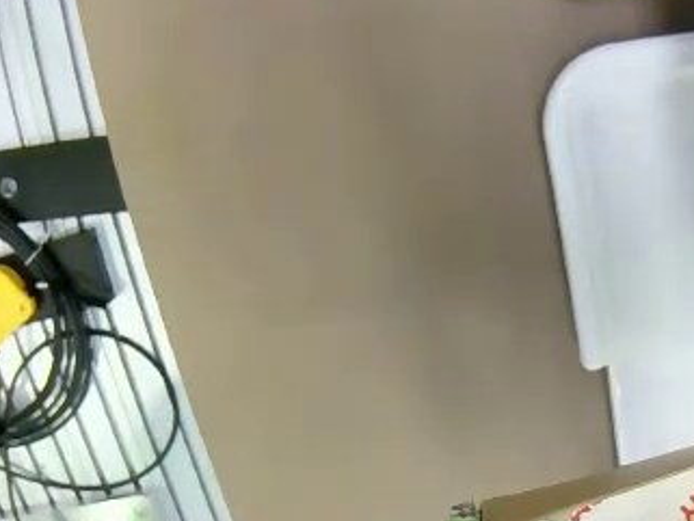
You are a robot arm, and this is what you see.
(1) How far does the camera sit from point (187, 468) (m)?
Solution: Roughly 0.646 metres from the viewpoint.
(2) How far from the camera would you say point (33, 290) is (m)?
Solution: 0.594 metres.
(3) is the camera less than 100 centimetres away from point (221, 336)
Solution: yes
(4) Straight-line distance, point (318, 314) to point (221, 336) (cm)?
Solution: Approximately 6.0 centimetres.
